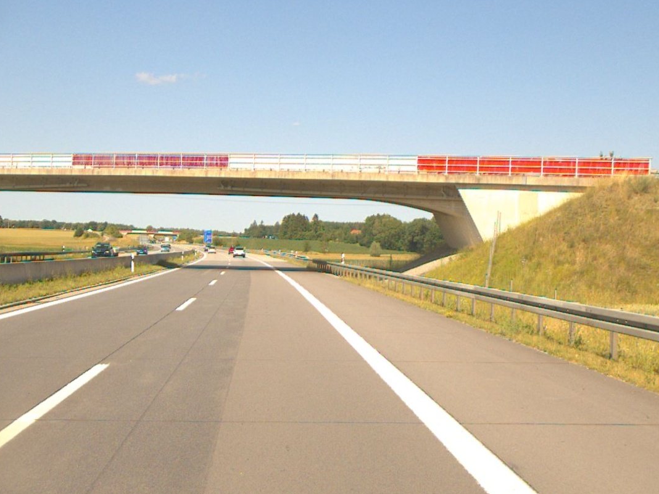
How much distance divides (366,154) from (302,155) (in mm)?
4735

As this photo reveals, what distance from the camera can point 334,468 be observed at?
6995mm

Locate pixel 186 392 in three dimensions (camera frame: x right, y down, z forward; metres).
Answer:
(-1.55, 1.49, 10.67)

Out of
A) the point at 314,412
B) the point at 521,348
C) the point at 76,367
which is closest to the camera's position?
the point at 314,412

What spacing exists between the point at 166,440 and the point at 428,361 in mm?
6605

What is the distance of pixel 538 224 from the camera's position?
2065 inches

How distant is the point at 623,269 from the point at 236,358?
35.8 metres

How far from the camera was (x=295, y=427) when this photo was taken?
8.65m

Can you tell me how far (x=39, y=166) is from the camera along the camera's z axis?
74.8 meters

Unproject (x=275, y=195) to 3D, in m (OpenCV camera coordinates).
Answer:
(-4.00, -3.63, 73.63)

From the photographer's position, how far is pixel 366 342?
16911mm

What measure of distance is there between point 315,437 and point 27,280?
2762cm

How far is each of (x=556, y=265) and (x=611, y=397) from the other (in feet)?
126

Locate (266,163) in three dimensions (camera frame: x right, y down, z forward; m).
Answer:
(-4.19, -5.27, 65.91)

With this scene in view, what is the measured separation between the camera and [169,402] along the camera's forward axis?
989cm

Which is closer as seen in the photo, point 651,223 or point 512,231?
point 651,223

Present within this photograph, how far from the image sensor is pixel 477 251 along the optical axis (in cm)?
5362

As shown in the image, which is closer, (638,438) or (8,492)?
(8,492)

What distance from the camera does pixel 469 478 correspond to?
6898 millimetres

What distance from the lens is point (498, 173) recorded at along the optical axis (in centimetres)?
5837

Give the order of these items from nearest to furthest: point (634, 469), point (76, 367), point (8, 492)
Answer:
point (8, 492)
point (634, 469)
point (76, 367)

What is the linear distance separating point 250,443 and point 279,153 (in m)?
58.0
